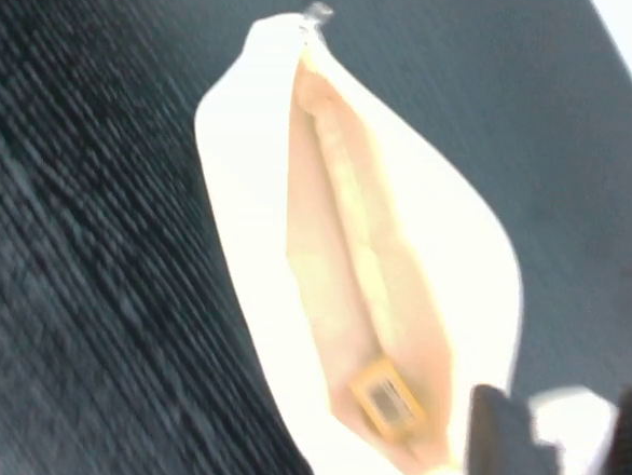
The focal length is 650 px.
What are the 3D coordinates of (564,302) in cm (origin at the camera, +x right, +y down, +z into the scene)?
(12.9, 3.4, 34.2)

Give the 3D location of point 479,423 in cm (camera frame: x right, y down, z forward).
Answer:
(2.4, 2.8, 9.8)

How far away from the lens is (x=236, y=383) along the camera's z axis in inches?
11.85

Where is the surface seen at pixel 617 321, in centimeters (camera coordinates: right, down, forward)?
(15.9, 4.4, 34.9)

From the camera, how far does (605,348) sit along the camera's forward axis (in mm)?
347

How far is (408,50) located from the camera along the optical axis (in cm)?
32.1

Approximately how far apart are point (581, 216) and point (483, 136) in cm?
6.9

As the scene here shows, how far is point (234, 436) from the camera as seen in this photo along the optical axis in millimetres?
301

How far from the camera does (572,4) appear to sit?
34.5 centimetres

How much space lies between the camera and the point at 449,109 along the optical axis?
0.326 m

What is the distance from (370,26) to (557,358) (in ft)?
0.633

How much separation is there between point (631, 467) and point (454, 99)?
240mm

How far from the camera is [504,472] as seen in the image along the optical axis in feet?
0.274

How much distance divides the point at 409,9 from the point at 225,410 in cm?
21.1

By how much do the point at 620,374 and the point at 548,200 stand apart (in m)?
0.101

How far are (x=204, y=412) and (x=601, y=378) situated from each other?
0.679 feet

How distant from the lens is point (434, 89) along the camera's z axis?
1.064 ft

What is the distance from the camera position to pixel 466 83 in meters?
0.329
